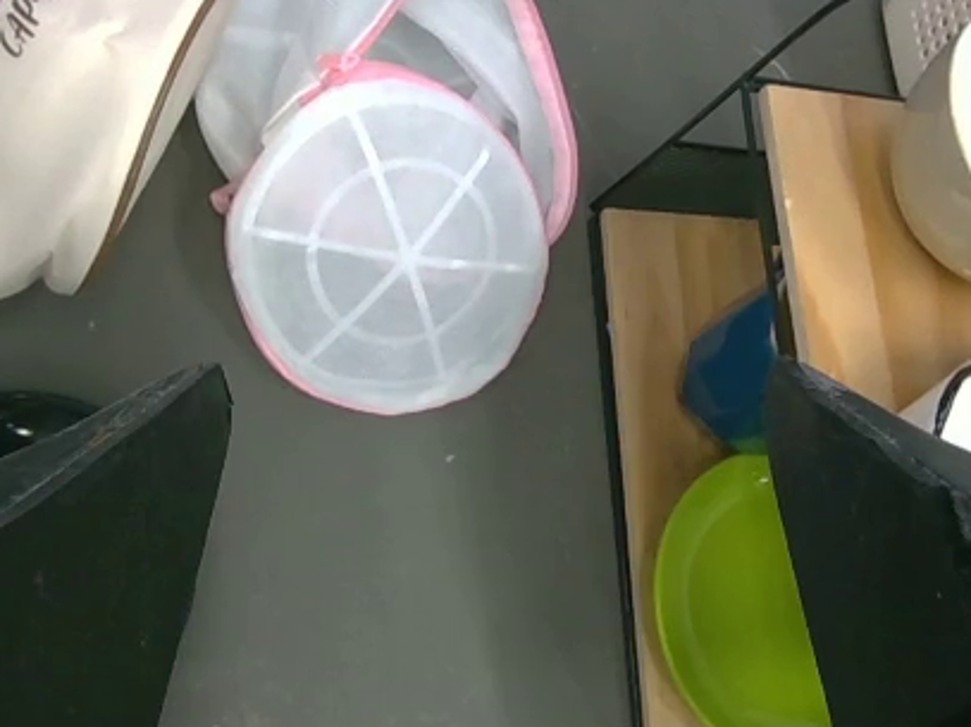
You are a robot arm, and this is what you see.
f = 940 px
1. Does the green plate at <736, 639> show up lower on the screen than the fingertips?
Yes
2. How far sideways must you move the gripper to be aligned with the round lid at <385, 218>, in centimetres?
4.8 cm to the left
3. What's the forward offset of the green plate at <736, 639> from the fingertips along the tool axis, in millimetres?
72 mm
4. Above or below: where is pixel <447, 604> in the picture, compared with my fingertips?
Below
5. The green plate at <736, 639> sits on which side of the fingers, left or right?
Right
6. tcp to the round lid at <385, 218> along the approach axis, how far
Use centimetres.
20.8 cm
